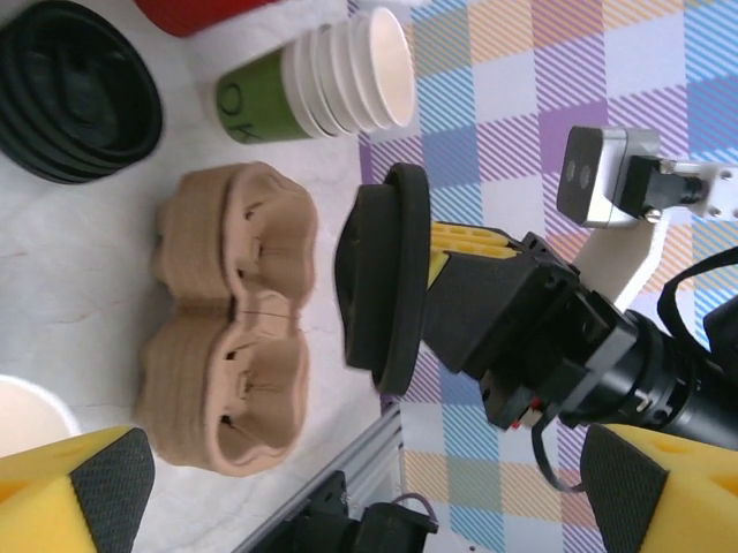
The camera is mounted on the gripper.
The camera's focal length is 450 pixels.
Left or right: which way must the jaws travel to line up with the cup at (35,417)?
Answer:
Left.
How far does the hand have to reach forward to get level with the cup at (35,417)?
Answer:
7 cm.
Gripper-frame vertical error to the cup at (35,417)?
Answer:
Down 6 cm.
